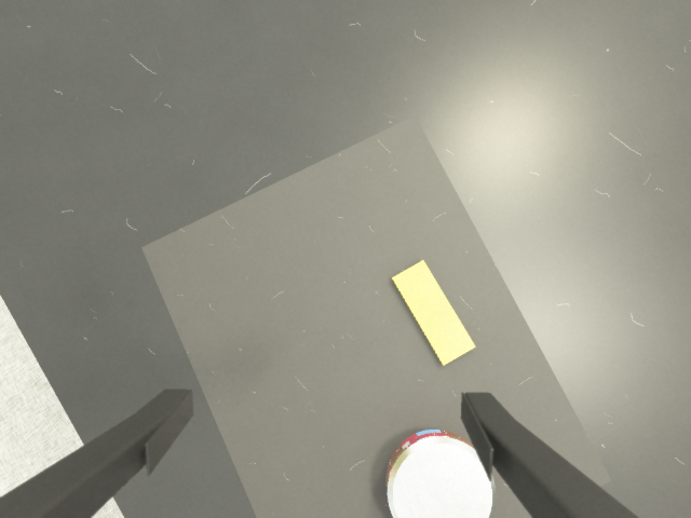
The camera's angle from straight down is 8°.
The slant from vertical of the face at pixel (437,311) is 90°.
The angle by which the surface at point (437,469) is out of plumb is 90°.
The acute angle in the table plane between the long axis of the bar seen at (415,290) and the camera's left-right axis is 60°.
